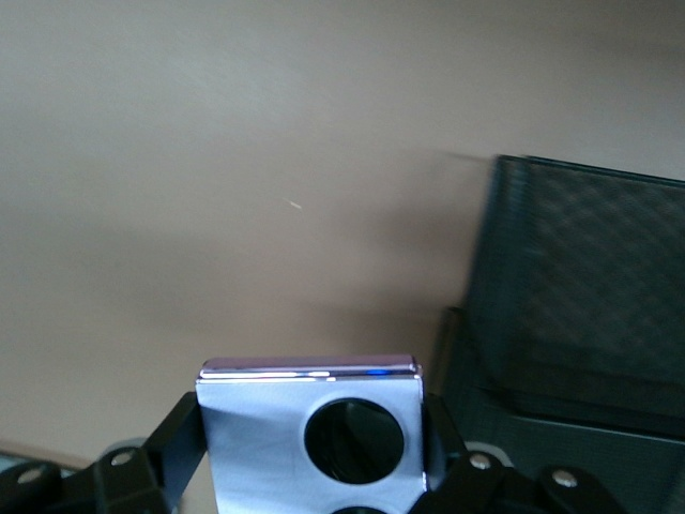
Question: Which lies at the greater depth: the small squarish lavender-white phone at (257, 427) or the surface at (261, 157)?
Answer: The surface at (261, 157)

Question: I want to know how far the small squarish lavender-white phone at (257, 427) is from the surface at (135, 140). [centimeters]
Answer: 30.5 cm

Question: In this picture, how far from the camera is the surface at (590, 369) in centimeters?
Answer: 37.2 cm

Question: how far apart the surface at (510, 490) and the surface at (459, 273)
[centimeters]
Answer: 27.1 cm

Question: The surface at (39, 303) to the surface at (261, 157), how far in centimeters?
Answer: 26.6 cm

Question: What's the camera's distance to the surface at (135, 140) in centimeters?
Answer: 35.3 cm

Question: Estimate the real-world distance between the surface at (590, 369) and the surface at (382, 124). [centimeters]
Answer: 28.7 cm

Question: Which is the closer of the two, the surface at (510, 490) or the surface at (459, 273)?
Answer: The surface at (510, 490)

